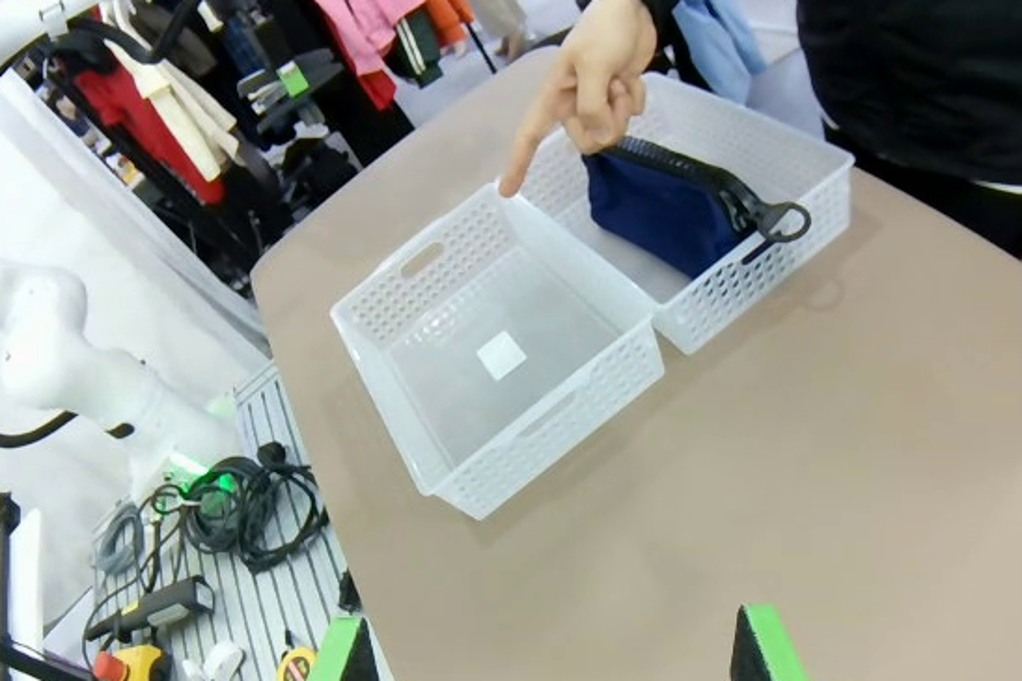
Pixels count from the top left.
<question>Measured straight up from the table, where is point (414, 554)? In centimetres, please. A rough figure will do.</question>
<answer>0</answer>
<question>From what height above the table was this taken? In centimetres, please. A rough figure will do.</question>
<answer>42</answer>
